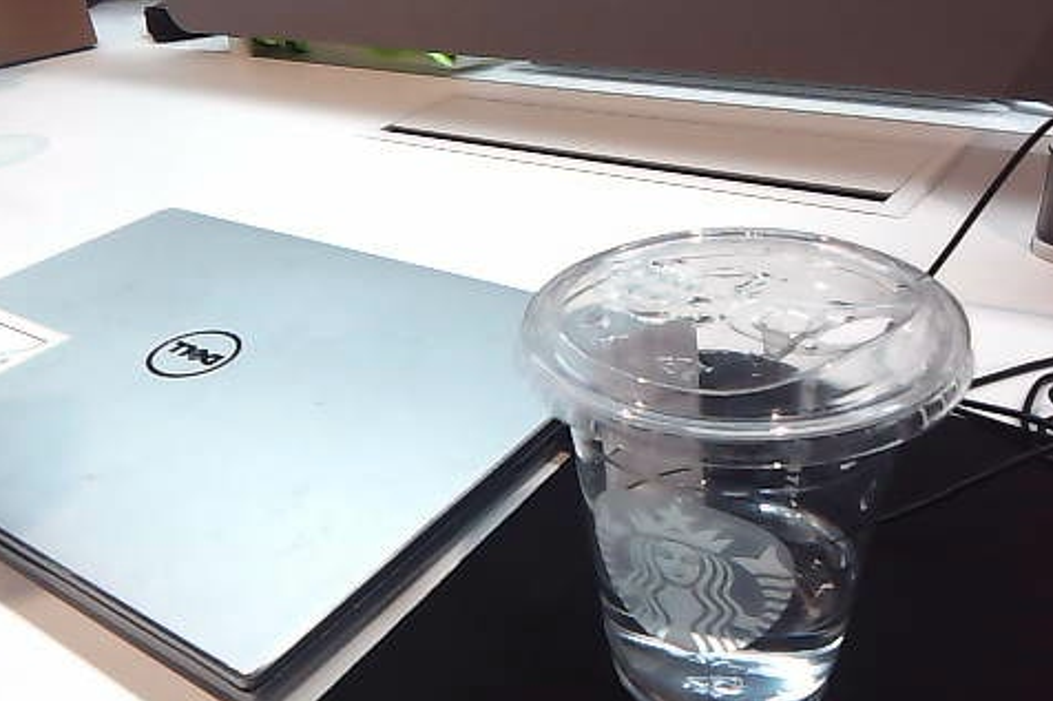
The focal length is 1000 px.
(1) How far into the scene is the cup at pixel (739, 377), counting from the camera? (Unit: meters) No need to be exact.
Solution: 0.21 meters
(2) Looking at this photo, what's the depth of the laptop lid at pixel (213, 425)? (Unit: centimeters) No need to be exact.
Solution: 38 centimeters
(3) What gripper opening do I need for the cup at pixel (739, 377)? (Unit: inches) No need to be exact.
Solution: 3 inches
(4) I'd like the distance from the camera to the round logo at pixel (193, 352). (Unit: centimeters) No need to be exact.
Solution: 43 centimeters
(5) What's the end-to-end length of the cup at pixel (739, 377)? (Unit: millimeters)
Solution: 108 millimeters
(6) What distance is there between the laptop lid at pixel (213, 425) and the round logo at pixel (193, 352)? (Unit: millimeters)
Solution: 64 millimeters
